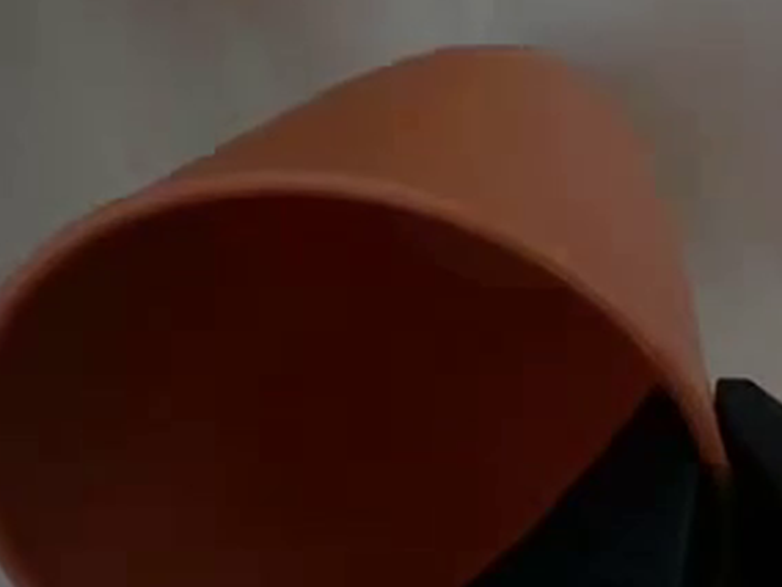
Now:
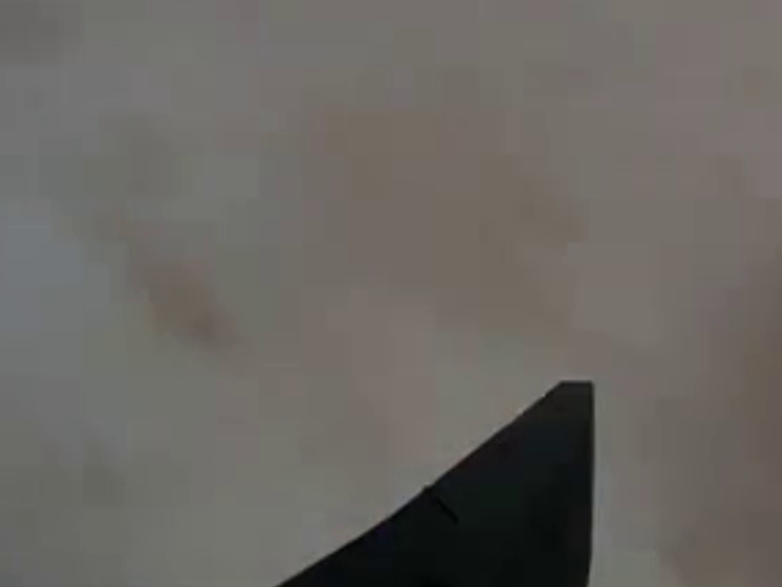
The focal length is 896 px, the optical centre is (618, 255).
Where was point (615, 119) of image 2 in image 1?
out of view
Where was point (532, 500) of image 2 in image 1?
on the gripper
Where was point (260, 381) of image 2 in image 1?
out of view
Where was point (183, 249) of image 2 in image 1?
out of view
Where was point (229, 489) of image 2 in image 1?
out of view
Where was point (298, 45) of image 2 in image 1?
out of view
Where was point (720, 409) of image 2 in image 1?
out of view
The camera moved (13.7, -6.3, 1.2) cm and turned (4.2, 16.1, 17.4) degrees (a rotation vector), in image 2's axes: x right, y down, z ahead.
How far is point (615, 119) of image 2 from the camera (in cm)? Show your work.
Same point in image 1: out of view, so can't triangulate
Depth by eye ≈ 22.8 cm
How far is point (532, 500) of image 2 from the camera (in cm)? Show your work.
Same point in image 1: it moves with the camera, so can't triangulate
Depth by eye ≈ 7.2 cm
